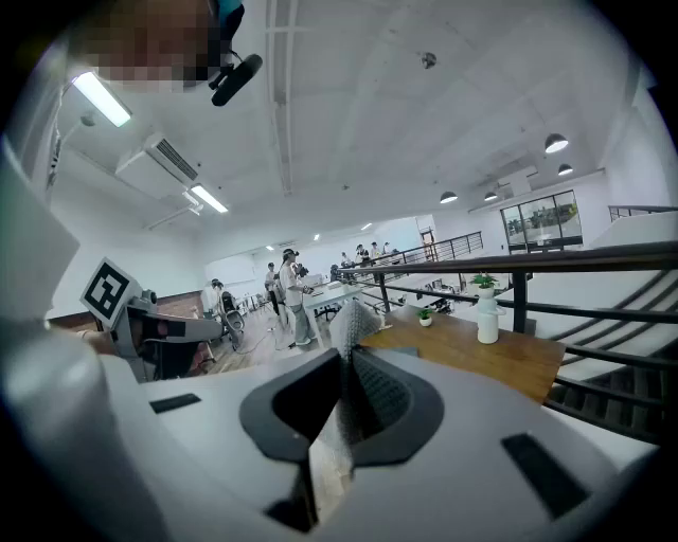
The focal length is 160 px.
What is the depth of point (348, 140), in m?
2.598
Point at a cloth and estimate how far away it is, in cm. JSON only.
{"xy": [349, 317], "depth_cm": 10.5}
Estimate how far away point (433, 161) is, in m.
3.479
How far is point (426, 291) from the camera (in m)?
1.116
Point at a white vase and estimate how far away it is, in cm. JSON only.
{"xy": [486, 317], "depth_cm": 43.7}
